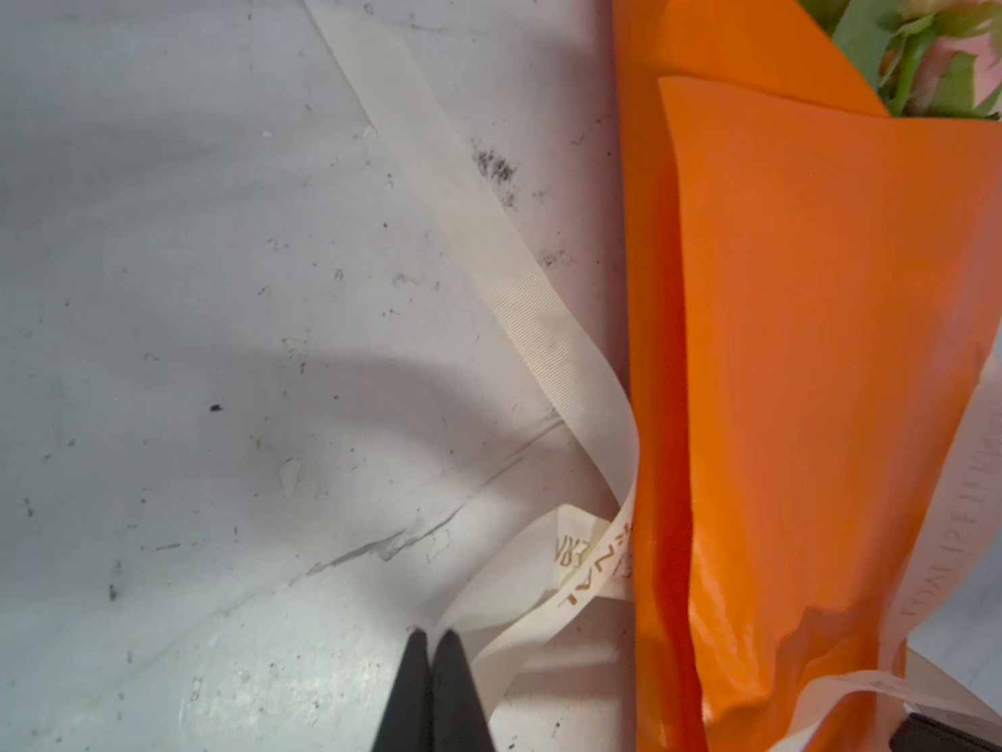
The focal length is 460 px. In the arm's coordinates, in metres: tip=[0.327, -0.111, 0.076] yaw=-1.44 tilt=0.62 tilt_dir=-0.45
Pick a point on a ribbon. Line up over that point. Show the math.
Ribbon: at (501, 232)
Spot straight below the gripper: (365, 575)
Error right in the image ≈ 0.048 m
Error up in the image ≈ 0.111 m
Image right, in the arm's axes = (cos(yaw), sin(yaw)) = (cos(-1.44), sin(-1.44)) = (0.130, -0.991)
Image up, in the arm's axes = (-sin(yaw), cos(yaw)) = (0.991, 0.130)
Move = error right × image right + error up × image up = 0.048 × (0.130, -0.991) + 0.111 × (0.991, 0.130) = (0.116, -0.033) m
Goal = tip + move = (0.327, -0.111) + (0.116, -0.033) = (0.443, -0.144) m
Length of the move = √(0.116² + (-0.033)²) = 0.121 m
Already lined up (within 0.02 m)? 0.121 ≥ 0.02, so no
